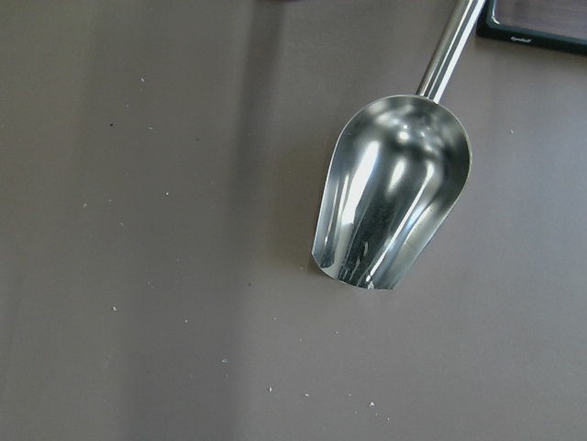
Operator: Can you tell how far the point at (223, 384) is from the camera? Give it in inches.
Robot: About 13.1 in.
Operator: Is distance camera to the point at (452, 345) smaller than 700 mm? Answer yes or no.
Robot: Yes.
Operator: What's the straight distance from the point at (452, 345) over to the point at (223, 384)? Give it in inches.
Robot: About 7.2 in.
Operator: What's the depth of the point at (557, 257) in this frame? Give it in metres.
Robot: About 0.340 m.
